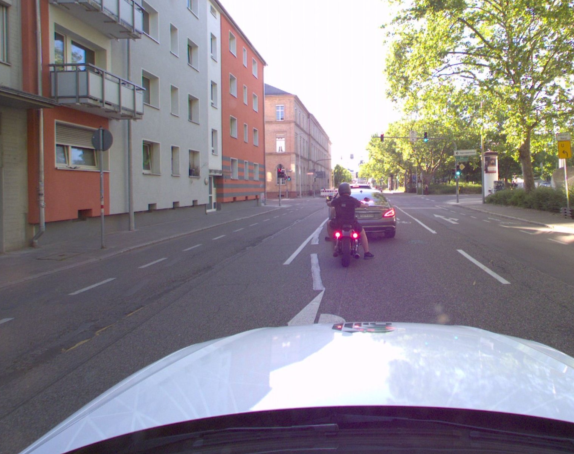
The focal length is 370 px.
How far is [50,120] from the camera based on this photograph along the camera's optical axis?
1121 cm

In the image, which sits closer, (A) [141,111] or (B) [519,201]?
(A) [141,111]

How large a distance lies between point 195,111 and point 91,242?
1017 cm

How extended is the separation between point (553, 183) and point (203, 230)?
1546cm

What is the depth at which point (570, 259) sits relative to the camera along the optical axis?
6.50m

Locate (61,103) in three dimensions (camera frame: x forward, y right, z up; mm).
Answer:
(11062, -5974, 3405)

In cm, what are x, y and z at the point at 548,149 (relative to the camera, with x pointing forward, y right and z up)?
(2222, 1839, 518)

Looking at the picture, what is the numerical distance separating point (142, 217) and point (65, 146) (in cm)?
419

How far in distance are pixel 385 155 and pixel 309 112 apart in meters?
22.5

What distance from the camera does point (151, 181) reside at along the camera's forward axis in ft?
52.5

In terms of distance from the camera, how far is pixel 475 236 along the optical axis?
9901 mm

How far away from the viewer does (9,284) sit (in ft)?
25.5

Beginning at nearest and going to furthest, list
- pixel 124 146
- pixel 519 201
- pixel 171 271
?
1. pixel 171 271
2. pixel 124 146
3. pixel 519 201

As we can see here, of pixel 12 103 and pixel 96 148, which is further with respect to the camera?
pixel 96 148

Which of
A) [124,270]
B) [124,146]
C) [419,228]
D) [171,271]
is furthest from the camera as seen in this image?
[124,146]

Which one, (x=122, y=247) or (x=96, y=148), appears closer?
(x=122, y=247)

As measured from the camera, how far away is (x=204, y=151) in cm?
2065

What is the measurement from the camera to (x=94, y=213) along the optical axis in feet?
42.9

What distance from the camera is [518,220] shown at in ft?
47.2

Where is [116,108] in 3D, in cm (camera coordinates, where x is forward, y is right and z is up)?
(1345, -562, 405)

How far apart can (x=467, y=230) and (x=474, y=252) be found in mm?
4143

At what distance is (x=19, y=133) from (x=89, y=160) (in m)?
2.96

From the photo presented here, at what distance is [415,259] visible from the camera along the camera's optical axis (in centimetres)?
722
